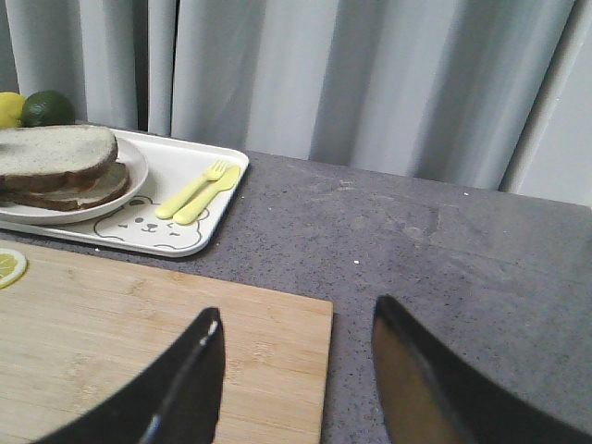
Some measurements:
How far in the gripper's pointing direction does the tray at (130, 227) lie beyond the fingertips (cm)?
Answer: The approach depth from the fingertips to the tray at (130, 227) is about 36.1 cm.
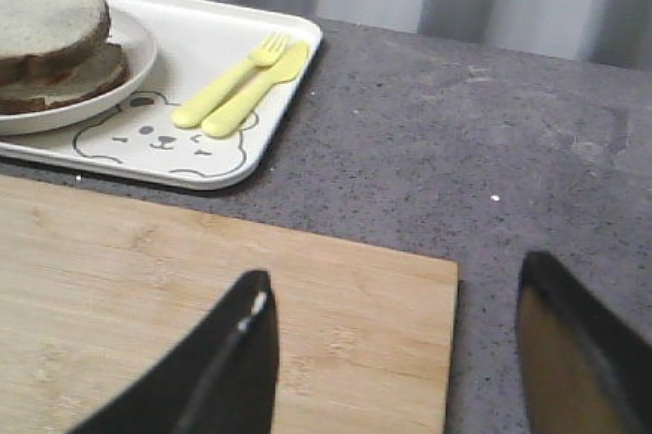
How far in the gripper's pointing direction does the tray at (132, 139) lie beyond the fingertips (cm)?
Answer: The approach depth from the fingertips to the tray at (132, 139) is about 36.5 cm.
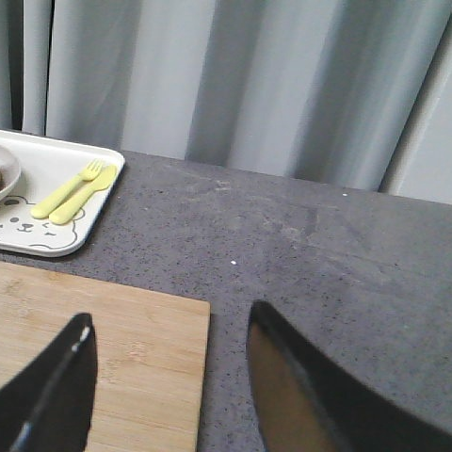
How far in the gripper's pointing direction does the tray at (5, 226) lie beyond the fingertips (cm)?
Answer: The approach depth from the fingertips to the tray at (5, 226) is about 36.6 cm.
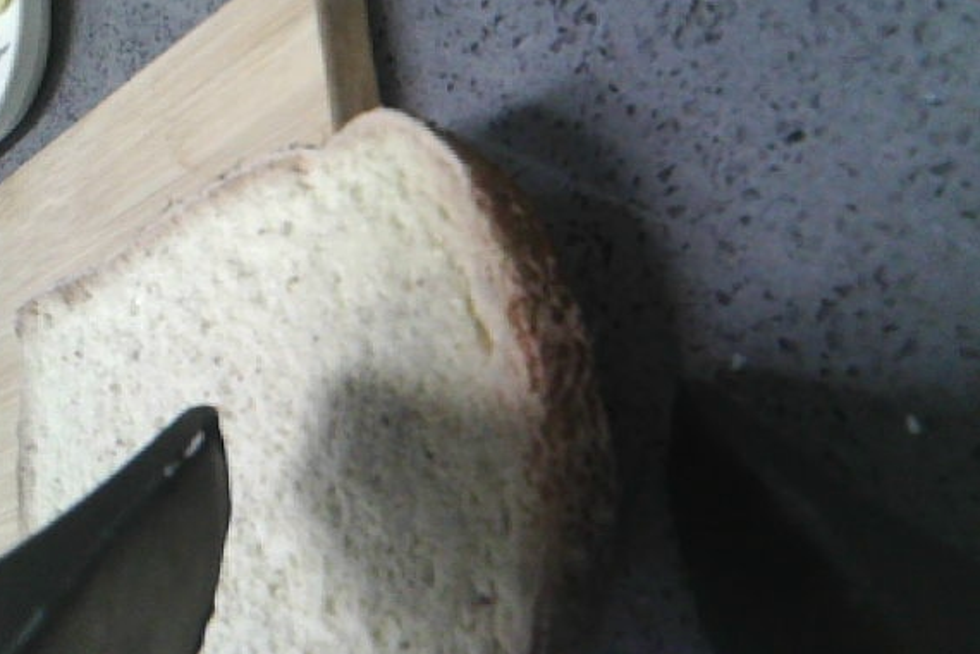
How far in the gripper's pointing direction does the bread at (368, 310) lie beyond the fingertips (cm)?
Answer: The approach depth from the fingertips to the bread at (368, 310) is about 2.2 cm.
